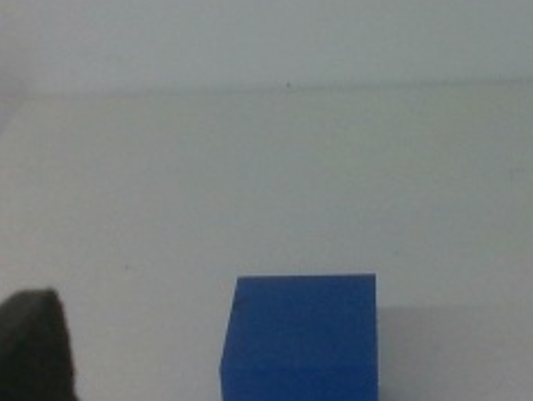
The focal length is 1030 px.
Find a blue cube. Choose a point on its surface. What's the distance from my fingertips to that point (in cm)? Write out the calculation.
Where the fingertips would meet: at (395, 356), depth ≈ 11.9 cm
Blue cube: at (299, 361), depth ≈ 31.9 cm
Ahead = object depth - fingertip depth = 31.9 - 11.9 = 20.0 cm
Right of the fingertips ≈ -2.3 cm
Down from the fingertips ≈ 5.3 cm
Distance = √(ahead² + right² + down²) = √(20.0² + (-2.3)² + 5.3²) = 20.8 cm
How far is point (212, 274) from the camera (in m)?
0.469
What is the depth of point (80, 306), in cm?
45.1
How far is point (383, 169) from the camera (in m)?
0.553
